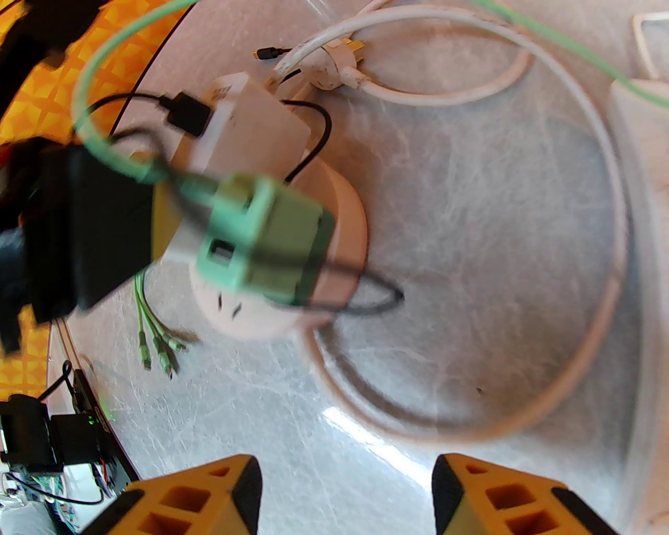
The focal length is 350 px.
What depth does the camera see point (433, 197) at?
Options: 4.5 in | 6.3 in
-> 6.3 in
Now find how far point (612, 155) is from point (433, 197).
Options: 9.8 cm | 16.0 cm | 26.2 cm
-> 9.8 cm
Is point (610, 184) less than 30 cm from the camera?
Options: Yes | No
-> Yes
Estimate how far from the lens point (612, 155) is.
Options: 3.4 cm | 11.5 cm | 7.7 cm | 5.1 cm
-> 11.5 cm
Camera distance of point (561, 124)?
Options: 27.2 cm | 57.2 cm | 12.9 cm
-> 12.9 cm
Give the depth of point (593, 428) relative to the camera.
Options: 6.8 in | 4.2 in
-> 4.2 in
